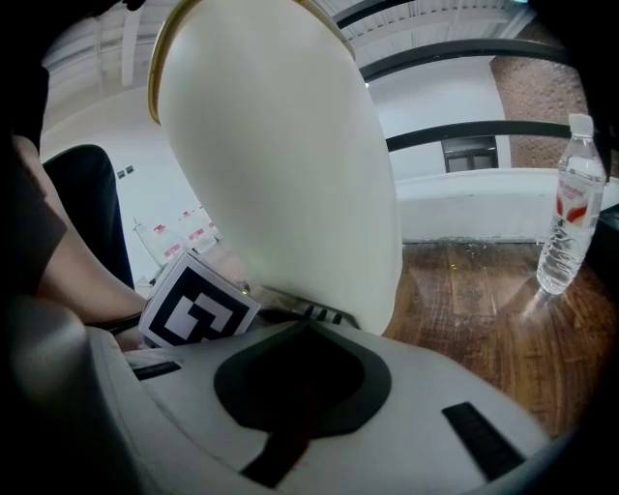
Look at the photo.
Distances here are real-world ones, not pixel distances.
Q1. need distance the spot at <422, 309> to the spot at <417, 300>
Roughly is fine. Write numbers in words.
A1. twenty-one millimetres

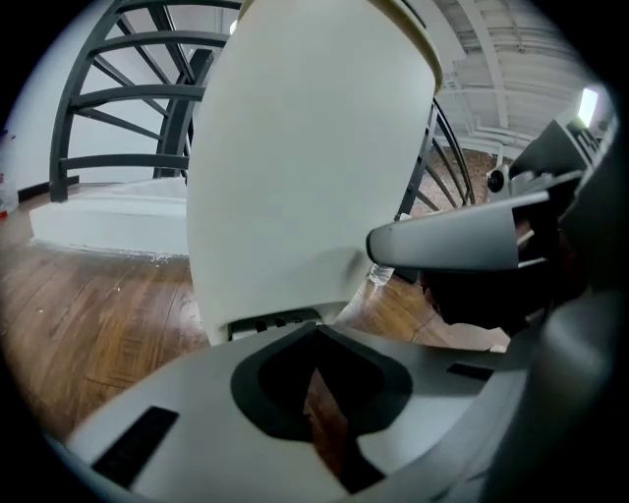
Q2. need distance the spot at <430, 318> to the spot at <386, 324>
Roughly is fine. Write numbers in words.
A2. two hundred nine millimetres

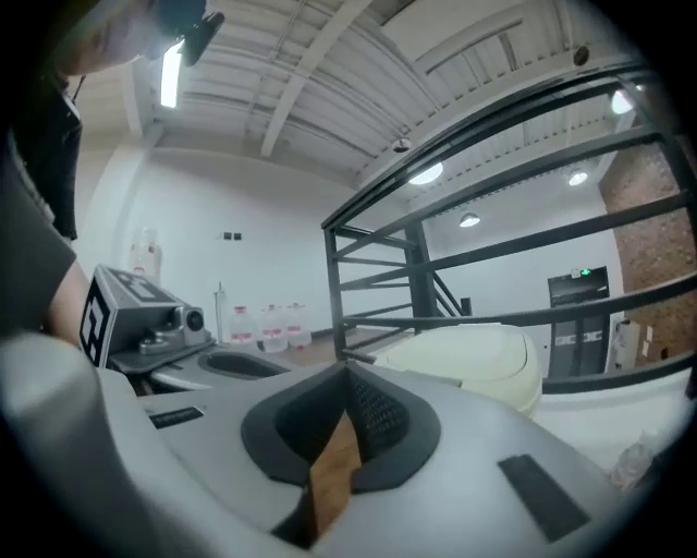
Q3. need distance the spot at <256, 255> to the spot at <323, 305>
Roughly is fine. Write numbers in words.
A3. one thousand two hundred forty-four millimetres

